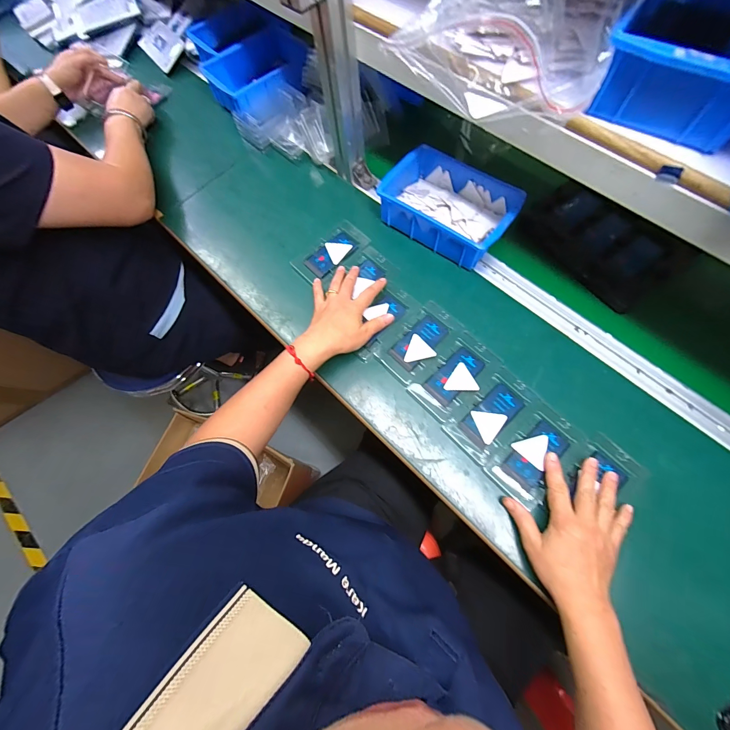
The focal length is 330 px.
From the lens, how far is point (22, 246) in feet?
1.496

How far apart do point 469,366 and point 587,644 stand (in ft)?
1.045

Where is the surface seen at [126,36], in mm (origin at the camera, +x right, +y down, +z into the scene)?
(-565, -780, 787)

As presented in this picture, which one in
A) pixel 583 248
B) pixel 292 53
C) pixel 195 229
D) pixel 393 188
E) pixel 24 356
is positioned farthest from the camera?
pixel 24 356

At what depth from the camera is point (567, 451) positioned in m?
0.429

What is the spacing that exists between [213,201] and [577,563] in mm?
778

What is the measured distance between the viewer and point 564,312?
1.656 ft

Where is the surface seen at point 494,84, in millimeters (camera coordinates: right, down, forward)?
(139, -300, 354)

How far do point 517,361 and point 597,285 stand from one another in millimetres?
175

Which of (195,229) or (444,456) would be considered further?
(195,229)

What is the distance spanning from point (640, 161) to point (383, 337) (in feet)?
1.101

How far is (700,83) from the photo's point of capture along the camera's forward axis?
263 mm

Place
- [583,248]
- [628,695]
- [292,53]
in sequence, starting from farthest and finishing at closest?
1. [292,53]
2. [583,248]
3. [628,695]

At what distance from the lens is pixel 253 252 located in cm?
57.5

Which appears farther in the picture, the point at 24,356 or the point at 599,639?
the point at 24,356

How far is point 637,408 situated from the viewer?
44.9 cm

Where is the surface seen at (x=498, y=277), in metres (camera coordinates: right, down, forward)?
(0.216, -0.141, 0.534)

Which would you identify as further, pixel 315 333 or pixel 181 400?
pixel 181 400

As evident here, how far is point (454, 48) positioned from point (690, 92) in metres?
0.224

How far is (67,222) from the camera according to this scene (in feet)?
1.570

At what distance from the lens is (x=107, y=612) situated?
16.0cm

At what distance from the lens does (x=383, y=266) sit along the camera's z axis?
0.550 m

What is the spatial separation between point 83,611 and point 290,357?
1.037 ft
